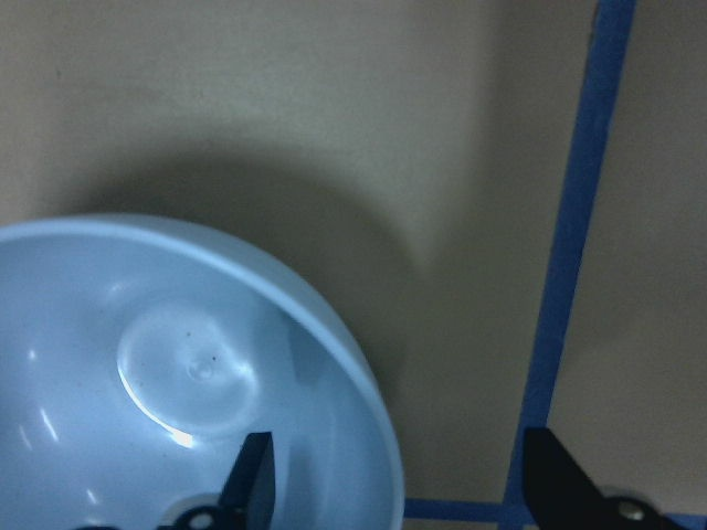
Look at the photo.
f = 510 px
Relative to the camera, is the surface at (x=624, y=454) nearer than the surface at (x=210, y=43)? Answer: no
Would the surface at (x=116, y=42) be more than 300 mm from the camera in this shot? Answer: no
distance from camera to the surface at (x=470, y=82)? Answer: 142 mm
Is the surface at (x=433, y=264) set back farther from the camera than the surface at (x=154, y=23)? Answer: yes
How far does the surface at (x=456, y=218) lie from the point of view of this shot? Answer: 157 mm
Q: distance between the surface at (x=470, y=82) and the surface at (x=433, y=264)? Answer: 55 mm
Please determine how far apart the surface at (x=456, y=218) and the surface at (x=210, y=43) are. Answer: 86 mm
